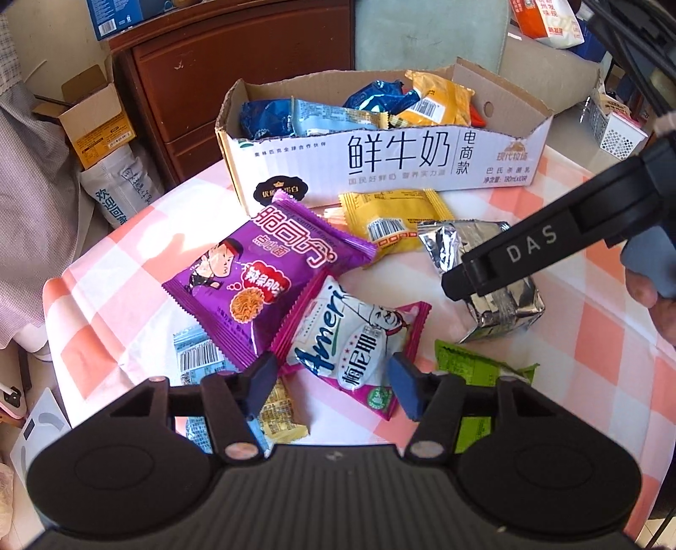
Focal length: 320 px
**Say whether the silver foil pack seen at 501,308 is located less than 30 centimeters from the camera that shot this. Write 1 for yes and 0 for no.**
1

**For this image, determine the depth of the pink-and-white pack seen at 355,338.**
15.3 centimeters

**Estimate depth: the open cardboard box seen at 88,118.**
37.6 centimeters

